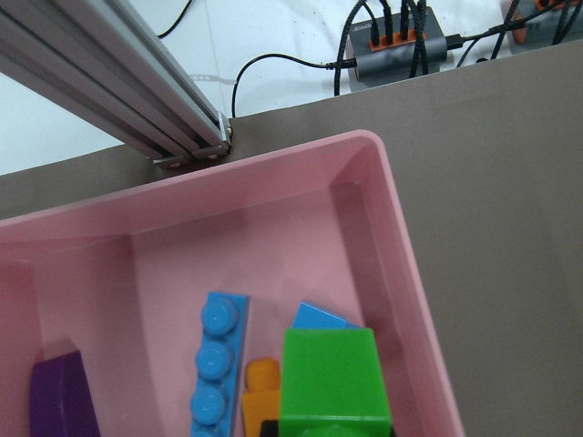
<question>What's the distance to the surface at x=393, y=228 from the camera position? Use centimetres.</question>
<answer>Approximately 26.6cm.</answer>
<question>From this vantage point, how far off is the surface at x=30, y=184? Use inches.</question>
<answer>Approximately 15.5in.</answer>
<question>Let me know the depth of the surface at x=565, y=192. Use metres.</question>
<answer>Approximately 0.336m.</answer>
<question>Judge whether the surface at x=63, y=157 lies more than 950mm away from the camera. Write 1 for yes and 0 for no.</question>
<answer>0</answer>
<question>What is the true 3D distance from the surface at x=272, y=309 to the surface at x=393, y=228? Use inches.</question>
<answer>Approximately 5.4in.</answer>
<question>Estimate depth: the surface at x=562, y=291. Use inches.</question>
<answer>Approximately 12.9in.</answer>
